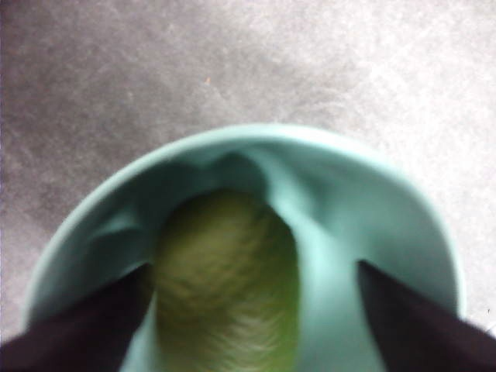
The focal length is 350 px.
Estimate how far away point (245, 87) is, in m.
0.137
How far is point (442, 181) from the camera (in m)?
0.158
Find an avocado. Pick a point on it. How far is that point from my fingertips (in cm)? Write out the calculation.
Where the fingertips would meet: pixel (256, 270), depth: about 12.3 cm
Avocado: pixel (225, 283), depth: about 10.0 cm
Forward = object depth - fingertip depth = 10.0 - 12.3 = -2.3 cm
Right of the fingertips: about -0.9 cm
Down from the fingertips: about -0.2 cm
Total distance = sqrt(forward^2 + right^2 + down^2) = sqrt((-2.3)^2 + (-0.9)^2 + (-0.2)^2) = 2.5 cm
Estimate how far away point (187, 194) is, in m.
0.125
